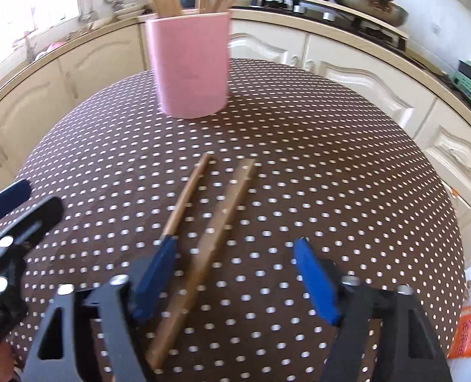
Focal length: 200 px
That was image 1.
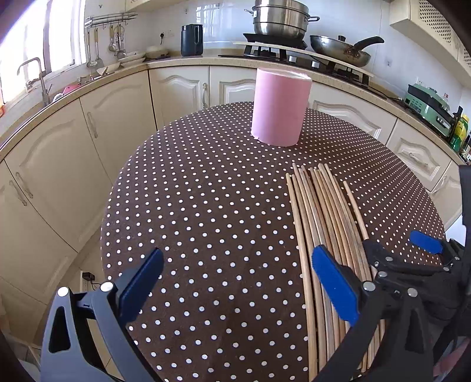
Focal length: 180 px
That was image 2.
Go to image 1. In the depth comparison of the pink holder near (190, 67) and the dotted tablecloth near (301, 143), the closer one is the pink holder.
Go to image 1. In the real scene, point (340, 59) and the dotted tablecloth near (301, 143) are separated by four hundred fifty-five millimetres, point to point.
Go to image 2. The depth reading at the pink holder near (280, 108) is two hundred twenty-four millimetres.
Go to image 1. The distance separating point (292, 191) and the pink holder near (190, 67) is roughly one hundred forty-two millimetres.
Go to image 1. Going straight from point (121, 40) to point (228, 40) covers nine hundred seventeen millimetres.
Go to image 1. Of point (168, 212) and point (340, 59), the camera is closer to point (168, 212).
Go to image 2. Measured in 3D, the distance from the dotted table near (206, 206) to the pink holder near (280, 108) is one hundred sixty-four millimetres.
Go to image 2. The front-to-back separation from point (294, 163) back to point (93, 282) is four hundred twenty-one millimetres.
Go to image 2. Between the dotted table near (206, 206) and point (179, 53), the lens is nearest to the dotted table near (206, 206).
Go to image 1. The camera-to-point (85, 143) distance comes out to one hundred eighty-four millimetres.
